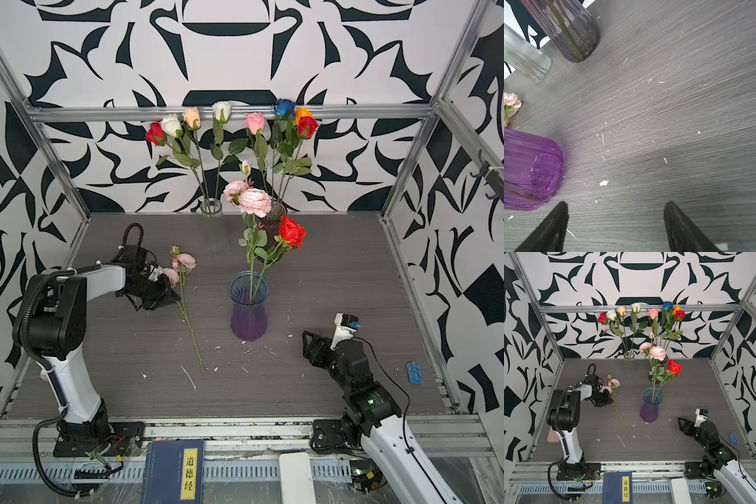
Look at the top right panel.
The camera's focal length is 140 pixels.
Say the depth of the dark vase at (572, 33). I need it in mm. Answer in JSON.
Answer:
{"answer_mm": 257}
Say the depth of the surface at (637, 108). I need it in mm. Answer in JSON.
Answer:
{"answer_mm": 188}
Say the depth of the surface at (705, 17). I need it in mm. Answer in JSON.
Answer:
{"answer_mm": 189}
